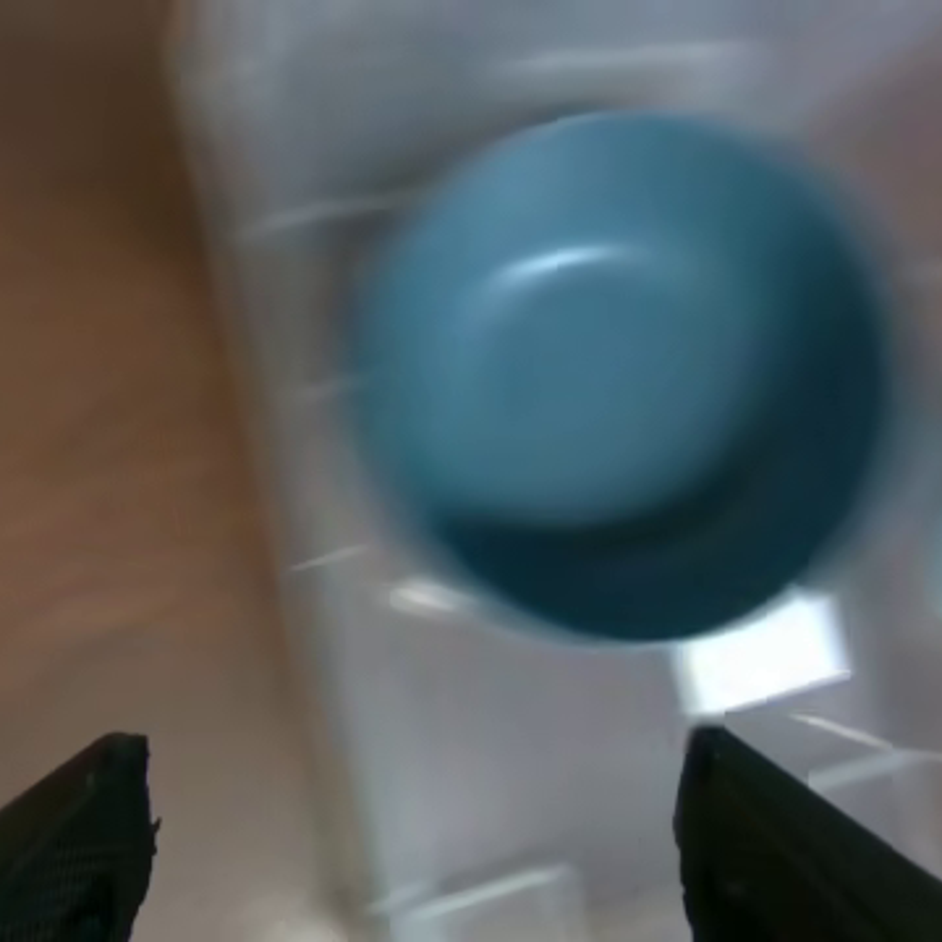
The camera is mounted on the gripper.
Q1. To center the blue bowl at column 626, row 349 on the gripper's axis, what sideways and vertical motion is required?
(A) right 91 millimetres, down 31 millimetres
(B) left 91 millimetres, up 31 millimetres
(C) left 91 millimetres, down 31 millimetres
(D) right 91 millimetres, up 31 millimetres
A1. A

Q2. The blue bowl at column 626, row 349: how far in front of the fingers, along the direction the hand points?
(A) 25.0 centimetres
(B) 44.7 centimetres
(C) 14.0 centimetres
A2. A

